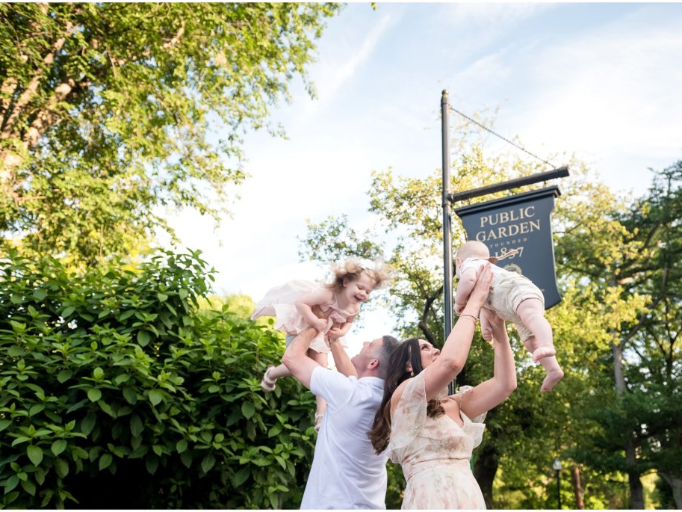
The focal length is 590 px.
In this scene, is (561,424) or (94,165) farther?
(561,424)

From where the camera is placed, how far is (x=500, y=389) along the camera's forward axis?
2.78 metres

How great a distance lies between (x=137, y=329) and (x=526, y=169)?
46.1ft

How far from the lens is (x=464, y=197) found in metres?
6.75

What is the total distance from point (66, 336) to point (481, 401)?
363 centimetres

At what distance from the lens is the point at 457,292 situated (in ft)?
8.79

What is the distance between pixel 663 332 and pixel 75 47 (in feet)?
82.1

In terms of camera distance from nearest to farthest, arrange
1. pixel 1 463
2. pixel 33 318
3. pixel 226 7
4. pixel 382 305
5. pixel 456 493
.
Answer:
pixel 456 493 < pixel 1 463 < pixel 33 318 < pixel 226 7 < pixel 382 305

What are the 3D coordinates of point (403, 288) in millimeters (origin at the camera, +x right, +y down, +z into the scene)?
(1573, 835, 15118)

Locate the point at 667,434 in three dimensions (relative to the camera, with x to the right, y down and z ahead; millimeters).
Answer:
(10004, 5473, 18366)

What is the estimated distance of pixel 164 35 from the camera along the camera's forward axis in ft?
38.2

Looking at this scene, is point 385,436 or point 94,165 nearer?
point 385,436

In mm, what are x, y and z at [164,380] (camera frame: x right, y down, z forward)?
(-1311, 927, 4399)

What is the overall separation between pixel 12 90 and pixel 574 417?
16353 millimetres

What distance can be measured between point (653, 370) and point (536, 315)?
26.6 m

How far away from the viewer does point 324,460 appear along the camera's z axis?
8.80 feet

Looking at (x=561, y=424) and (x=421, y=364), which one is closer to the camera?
(x=421, y=364)

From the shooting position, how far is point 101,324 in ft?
16.6

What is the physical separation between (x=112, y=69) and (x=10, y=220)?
3523mm

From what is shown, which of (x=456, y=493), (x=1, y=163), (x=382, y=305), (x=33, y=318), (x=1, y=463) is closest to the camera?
(x=456, y=493)

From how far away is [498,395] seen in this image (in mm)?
2786

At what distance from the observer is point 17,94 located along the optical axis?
35.4 ft

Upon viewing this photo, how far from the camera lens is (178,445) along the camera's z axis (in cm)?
437
